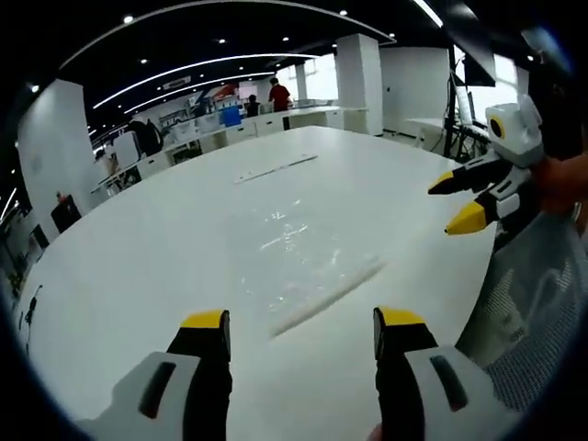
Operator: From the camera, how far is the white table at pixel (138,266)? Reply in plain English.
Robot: The distance between the lens and the white table at pixel (138,266) is 10.8 inches.
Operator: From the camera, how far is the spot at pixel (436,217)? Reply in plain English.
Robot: The distance between the lens and the spot at pixel (436,217) is 12.6 inches.
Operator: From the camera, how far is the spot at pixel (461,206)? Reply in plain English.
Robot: The distance between the lens and the spot at pixel (461,206) is 13.4 inches.
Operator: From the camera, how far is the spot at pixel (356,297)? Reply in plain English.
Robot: The distance between the lens and the spot at pixel (356,297) is 8.4 inches.
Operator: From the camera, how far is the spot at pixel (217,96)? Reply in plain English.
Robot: The distance between the lens and the spot at pixel (217,96) is 210.8 inches.
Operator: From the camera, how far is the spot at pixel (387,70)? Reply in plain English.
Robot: The distance between the lens and the spot at pixel (387,70) is 140.2 inches.
